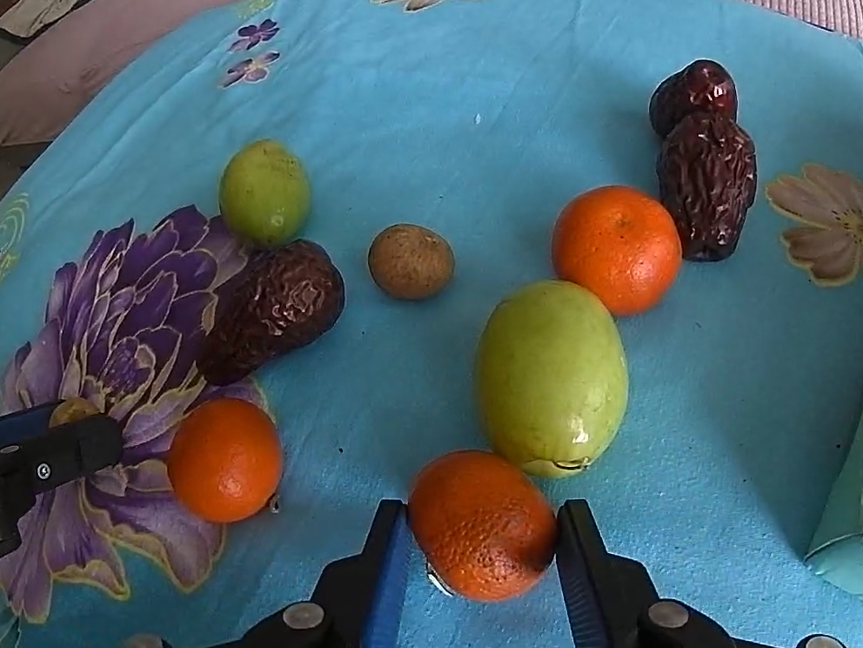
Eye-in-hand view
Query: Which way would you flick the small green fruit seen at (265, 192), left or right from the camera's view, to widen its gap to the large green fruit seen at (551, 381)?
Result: left
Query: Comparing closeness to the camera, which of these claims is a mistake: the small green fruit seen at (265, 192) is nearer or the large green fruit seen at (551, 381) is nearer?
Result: the small green fruit is nearer
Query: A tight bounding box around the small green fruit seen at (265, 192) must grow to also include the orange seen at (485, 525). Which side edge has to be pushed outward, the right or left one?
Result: right
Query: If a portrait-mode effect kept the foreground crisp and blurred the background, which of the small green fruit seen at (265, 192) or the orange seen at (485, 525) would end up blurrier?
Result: the small green fruit
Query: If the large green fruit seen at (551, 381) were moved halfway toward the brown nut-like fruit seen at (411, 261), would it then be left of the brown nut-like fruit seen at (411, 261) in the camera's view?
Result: no
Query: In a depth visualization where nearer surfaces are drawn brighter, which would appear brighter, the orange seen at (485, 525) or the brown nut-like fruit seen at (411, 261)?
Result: the orange
